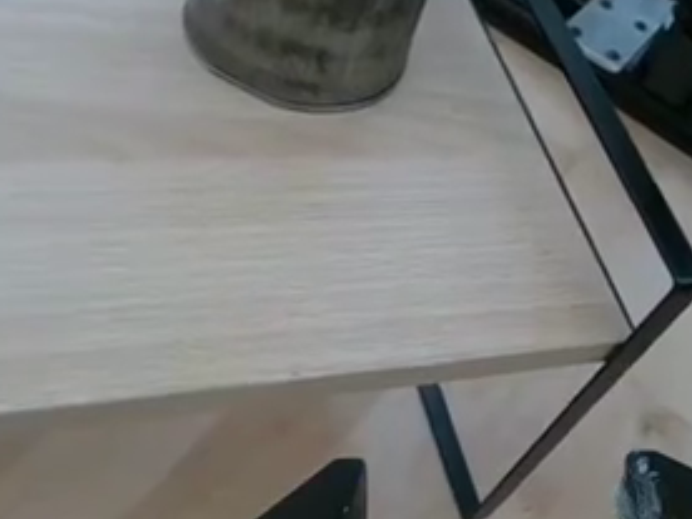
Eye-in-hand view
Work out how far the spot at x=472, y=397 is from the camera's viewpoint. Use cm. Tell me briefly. Measured from the camera, the spot at x=472, y=397 is 38.9 centimeters away.
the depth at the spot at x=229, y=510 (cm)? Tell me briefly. The estimated depth of the spot at x=229, y=510 from the camera is 33.1 centimeters.
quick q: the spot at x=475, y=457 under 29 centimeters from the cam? No.
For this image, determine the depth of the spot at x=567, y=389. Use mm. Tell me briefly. The camera is separated from the spot at x=567, y=389 by 404 millimeters.
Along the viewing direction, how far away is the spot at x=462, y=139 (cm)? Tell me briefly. In this image, the depth of the spot at x=462, y=139 is roughly 27.9 centimeters.
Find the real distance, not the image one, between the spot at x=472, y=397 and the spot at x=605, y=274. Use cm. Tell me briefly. The straight-line distance between the spot at x=472, y=397 and the spot at x=605, y=274 is 15.1 centimeters.
